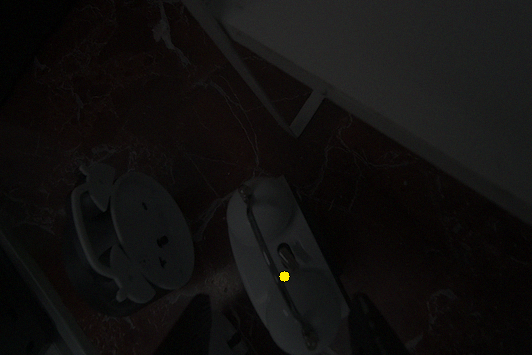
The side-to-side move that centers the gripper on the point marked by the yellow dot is 0.2 cm right.
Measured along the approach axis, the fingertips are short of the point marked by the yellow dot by 3.8 cm.
